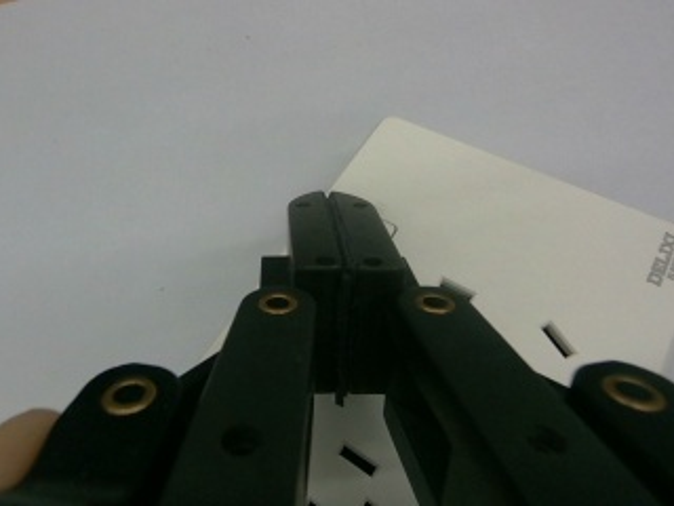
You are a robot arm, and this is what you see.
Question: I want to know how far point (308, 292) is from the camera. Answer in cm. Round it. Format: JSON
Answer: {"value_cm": 8}

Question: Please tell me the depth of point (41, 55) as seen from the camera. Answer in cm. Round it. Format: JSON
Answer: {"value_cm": 21}

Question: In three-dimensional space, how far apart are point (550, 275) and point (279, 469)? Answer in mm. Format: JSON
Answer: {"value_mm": 90}

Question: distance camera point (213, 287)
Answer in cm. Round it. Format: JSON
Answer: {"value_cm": 14}

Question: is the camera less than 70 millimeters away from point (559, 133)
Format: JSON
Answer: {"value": false}

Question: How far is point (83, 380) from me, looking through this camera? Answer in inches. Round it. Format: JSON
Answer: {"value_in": 5}

